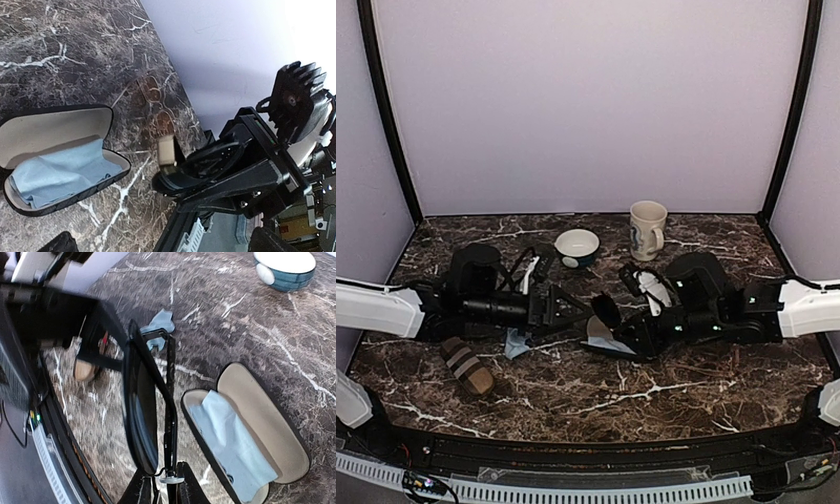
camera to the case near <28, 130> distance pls Roughly 6.8 in from the viewpoint.
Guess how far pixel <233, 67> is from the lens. Maybe 25.2 in.
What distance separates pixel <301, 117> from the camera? Its depth is about 4.6 in.
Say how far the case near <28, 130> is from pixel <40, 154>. Roughly 1.6 in.
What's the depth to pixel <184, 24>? Depth: 25.1 in.
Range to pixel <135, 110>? Depth: 15.4 in.
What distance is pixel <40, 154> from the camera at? I'd say 8.0 in.
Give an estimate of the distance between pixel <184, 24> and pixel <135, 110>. Looks like 16.0 in.
